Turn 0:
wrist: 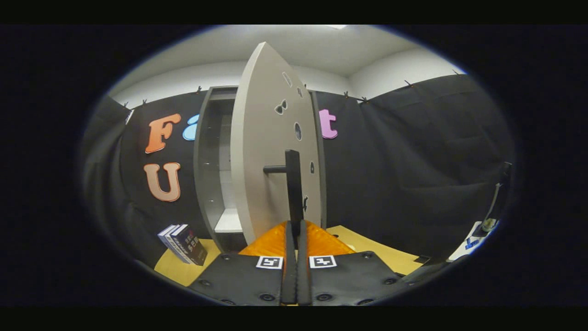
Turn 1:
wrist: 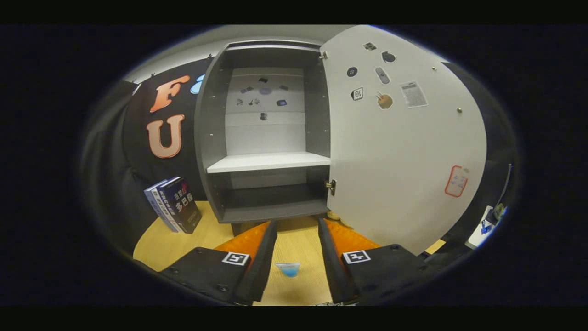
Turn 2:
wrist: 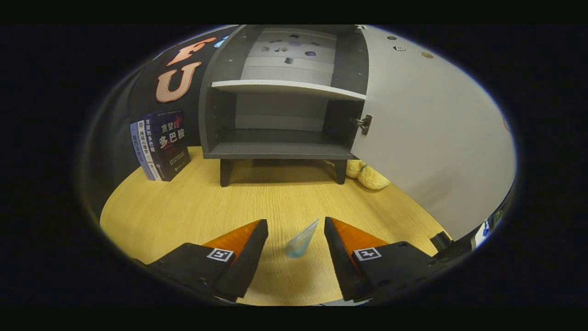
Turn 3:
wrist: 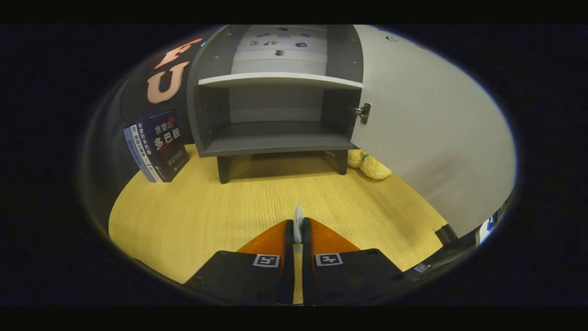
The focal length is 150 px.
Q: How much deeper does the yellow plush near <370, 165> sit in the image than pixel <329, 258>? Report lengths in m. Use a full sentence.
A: The front-to-back separation from pixel <329, 258> back to the yellow plush near <370, 165> is 0.355m.
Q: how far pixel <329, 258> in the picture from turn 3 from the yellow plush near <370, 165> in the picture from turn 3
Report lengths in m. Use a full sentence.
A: The Euclidean distance from pixel <329, 258> in the picture from turn 3 to the yellow plush near <370, 165> in the picture from turn 3 measures 0.417m.
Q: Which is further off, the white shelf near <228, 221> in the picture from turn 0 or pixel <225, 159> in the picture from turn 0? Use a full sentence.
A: As for the white shelf near <228, 221> in the picture from turn 0 and pixel <225, 159> in the picture from turn 0, the farther away is pixel <225, 159> in the picture from turn 0.
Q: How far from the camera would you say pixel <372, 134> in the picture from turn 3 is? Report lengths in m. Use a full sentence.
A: Pixel <372, 134> in the picture from turn 3 sits 0.346m from the camera.
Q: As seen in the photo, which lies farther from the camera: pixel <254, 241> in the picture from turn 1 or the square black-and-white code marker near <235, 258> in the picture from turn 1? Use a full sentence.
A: Of pixel <254, 241> in the picture from turn 1 and the square black-and-white code marker near <235, 258> in the picture from turn 1, the one with the larger depth is pixel <254, 241> in the picture from turn 1.
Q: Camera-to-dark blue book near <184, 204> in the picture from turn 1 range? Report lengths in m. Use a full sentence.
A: Relative to the camera, the dark blue book near <184, 204> in the picture from turn 1 sits at a depth of 0.494m.
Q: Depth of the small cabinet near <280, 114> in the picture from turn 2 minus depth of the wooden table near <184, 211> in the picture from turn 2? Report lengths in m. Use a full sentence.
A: Measured from the camera, the small cabinet near <280, 114> in the picture from turn 2 sits behind the wooden table near <184, 211> in the picture from turn 2 by 0.387m.
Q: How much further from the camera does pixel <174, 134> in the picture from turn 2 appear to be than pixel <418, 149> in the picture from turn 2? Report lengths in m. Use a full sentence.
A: Pixel <174, 134> in the picture from turn 2 sits deeper in the scene than pixel <418, 149> in the picture from turn 2, by 0.146m.
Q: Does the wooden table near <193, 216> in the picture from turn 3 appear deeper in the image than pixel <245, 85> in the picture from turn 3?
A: no
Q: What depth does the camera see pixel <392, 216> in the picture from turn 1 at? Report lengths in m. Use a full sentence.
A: From where the picture was taken, pixel <392, 216> in the picture from turn 1 is about 0.278m away.
